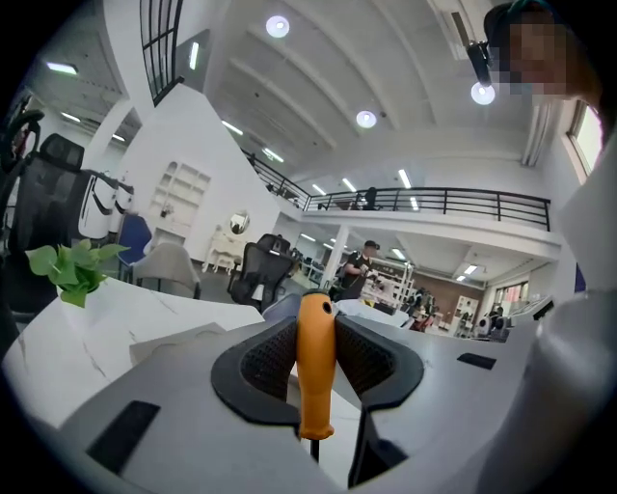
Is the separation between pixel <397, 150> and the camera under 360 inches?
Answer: yep
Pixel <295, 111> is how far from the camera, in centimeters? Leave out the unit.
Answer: 403.2
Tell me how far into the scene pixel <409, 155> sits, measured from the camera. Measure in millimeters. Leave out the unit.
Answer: 3720
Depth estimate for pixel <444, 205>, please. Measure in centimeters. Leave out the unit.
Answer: 255.0
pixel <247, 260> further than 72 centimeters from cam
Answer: yep
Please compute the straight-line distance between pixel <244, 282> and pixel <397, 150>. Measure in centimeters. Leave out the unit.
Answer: 564.0
